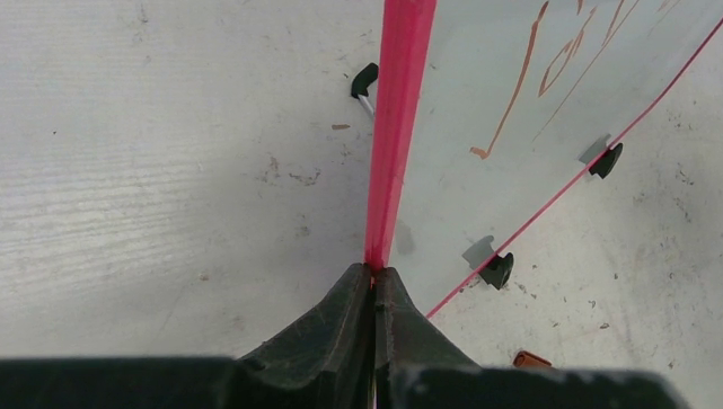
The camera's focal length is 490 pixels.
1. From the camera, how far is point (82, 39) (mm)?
260
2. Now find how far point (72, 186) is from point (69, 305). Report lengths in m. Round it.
0.06
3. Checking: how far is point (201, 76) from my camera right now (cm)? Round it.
28
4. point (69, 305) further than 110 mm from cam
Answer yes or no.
Yes
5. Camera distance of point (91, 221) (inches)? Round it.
10
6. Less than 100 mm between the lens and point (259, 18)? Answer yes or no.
No
